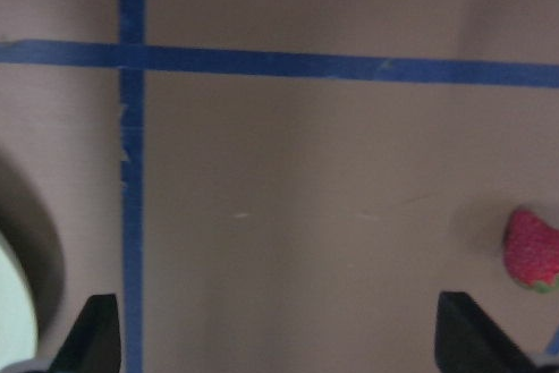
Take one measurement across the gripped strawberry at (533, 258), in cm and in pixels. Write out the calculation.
Physical size ≈ 2.9 cm
Endpoints: (518, 283), (553, 228)
Size in pixels = √((553 − 518)² + (283 − 228)²) = 65 px
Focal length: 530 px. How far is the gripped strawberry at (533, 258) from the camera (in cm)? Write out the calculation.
Distance from the camera = focal length × physical size ÷ size in pixels = 530 × 2.9 ÷ 65 = 23.6 cm
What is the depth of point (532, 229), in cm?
23.9
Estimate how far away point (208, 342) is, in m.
0.285
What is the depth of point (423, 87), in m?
0.214
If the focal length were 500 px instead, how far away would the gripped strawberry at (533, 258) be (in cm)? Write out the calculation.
Distance from the camera = focal length × physical size ÷ size in pixels = 500 × 2.9 ÷ 65 = 22.3 cm
